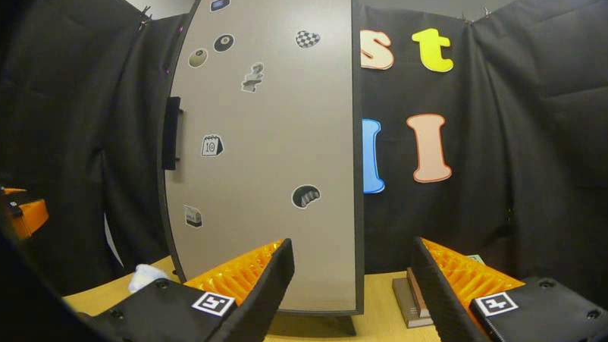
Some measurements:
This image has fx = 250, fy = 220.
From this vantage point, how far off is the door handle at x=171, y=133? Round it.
Maybe 0.38 m.
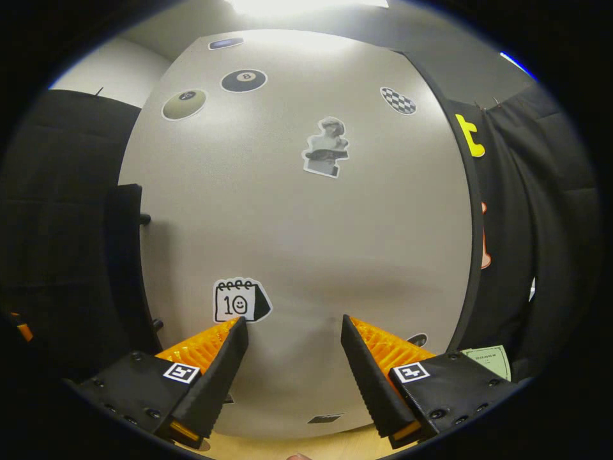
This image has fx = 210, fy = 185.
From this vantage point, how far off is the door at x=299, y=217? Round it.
Maybe 0.15 m.
